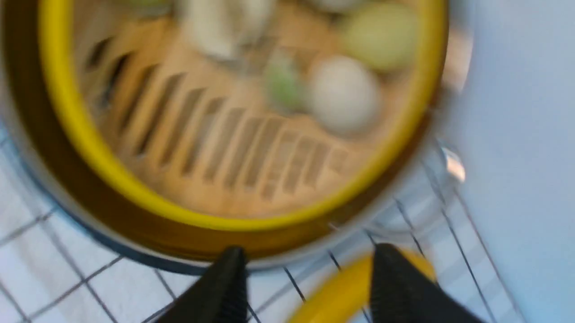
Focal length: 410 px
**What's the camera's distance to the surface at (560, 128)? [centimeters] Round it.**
Approximately 29 cm.

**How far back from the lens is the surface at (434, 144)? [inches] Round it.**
It's 15 in away.

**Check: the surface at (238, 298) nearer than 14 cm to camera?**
yes

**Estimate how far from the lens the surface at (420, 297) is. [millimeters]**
Somewhere near 85 mm.

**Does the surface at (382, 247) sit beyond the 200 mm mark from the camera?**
no

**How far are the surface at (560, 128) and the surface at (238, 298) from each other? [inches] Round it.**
Somewhere around 11 in.

